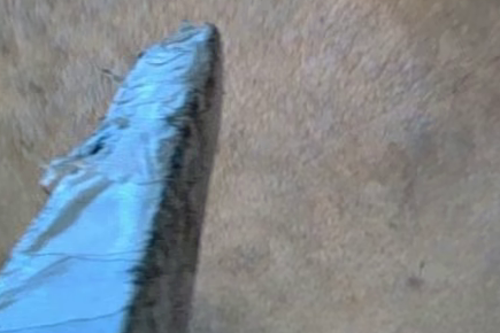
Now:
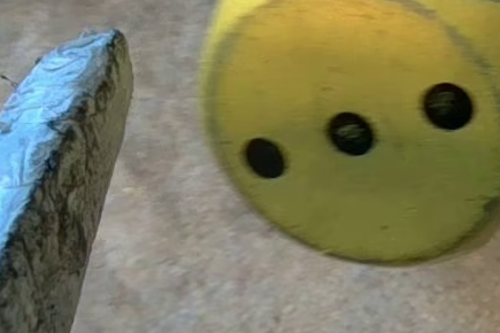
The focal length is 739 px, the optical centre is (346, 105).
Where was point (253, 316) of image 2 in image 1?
out of view
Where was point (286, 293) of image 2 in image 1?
out of view
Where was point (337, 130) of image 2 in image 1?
out of view
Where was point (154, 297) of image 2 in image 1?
out of view
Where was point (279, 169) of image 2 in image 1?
out of view
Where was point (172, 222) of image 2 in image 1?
out of view
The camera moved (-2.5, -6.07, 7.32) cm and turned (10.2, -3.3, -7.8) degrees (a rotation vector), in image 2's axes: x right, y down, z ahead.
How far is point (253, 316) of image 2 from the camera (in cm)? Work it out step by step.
Match in image 1: out of view, so can't triangulate
Estimated depth ~ 19.9 cm
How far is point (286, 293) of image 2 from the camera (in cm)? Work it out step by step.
Match in image 1: out of view, so can't triangulate
Estimated depth ~ 19.1 cm
